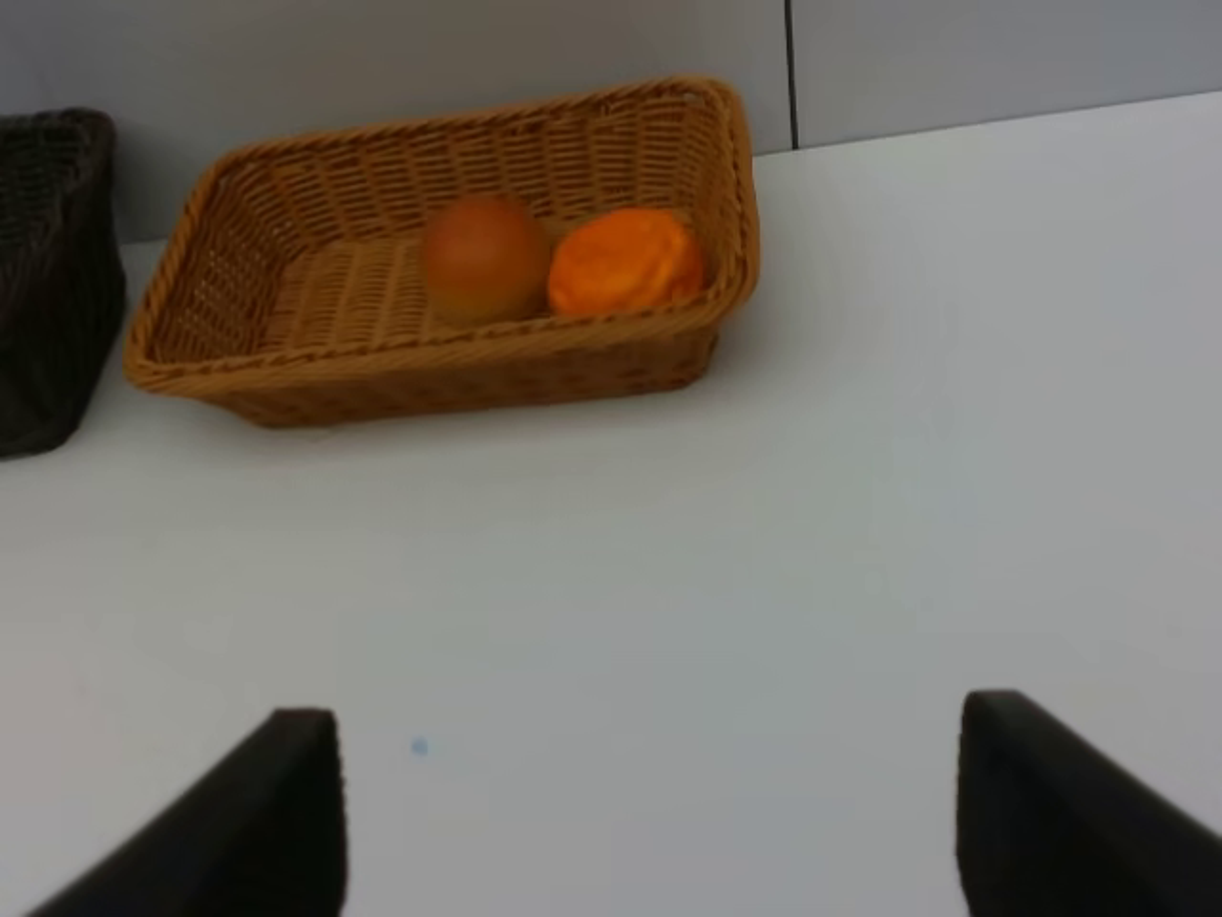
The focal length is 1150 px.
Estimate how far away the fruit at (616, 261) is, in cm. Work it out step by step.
Real size ≈ 6.9 cm
Endpoints: (551, 267), (700, 254)
Size in pixels = √((700 - 551)² + (267 - 254)²) = 150 px
Distance = focal length · real size / size in pixels = 1150 · 6.9 / 150 = 52.9 cm
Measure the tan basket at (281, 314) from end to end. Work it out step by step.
Real size ≈ 28.7 cm
Endpoints: (147, 292), (756, 224)
Size in pixels = √((756 - 147)² + (292 - 224)²) = 613 px
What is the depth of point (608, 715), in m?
0.432
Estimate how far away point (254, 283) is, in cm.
62.2
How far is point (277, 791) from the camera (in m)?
0.100
